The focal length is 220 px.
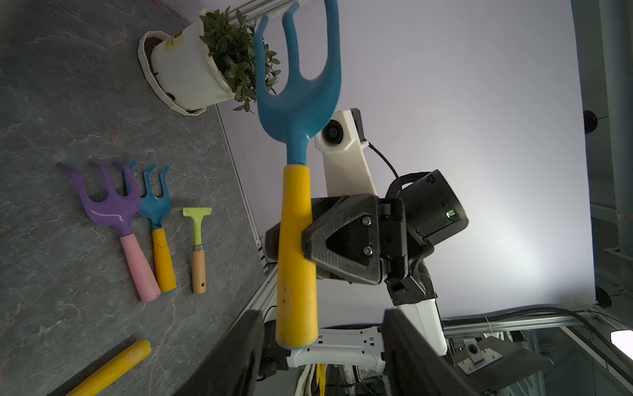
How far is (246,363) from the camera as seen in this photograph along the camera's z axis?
0.082 m

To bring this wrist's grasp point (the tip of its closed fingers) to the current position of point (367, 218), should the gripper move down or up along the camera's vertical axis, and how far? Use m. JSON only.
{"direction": "up", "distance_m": 0.035}

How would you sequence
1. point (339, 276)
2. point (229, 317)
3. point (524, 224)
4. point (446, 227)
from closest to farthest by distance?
1. point (339, 276)
2. point (446, 227)
3. point (229, 317)
4. point (524, 224)

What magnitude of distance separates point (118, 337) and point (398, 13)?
847 mm

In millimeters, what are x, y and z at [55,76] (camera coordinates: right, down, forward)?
(-355, -149, 299)

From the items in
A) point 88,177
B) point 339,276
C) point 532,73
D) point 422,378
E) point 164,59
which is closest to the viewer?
point 422,378

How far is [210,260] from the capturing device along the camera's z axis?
0.491 m

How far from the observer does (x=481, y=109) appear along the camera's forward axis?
0.587 m

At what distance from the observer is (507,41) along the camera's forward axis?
1.811 feet

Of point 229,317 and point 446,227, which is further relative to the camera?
point 229,317

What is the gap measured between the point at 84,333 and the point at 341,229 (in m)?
0.354

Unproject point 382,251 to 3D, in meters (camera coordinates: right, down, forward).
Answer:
(0.046, 0.038, 0.160)

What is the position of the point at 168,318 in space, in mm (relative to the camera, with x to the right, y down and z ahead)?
(-255, 195, 375)

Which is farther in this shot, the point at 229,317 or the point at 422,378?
the point at 229,317

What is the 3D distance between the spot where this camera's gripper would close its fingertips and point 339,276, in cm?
4.0

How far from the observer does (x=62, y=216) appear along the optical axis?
277 mm

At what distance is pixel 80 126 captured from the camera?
0.315m

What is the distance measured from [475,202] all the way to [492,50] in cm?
36.8

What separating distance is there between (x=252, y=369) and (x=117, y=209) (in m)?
0.354

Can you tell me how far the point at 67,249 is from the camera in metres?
0.274

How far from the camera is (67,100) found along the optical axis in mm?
305

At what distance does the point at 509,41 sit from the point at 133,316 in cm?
94.1

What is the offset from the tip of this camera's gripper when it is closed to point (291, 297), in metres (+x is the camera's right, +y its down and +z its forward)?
(-0.013, -0.004, 0.012)

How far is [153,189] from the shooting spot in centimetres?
40.0

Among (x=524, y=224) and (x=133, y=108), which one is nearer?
(x=133, y=108)

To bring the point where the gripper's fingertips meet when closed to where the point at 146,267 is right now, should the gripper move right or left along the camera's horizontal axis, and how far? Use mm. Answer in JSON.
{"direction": "left", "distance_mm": 263}

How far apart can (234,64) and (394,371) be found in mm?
488
